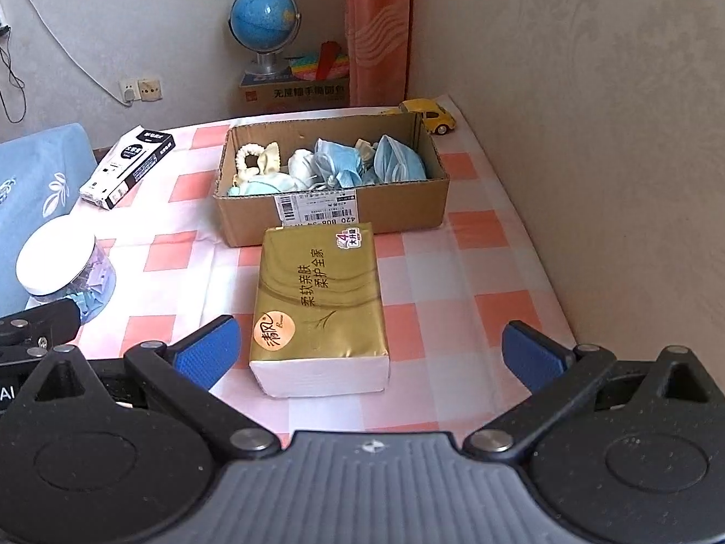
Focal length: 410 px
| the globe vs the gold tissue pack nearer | the gold tissue pack |
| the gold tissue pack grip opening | 10 centimetres |
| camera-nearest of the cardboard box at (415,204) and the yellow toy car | the cardboard box |
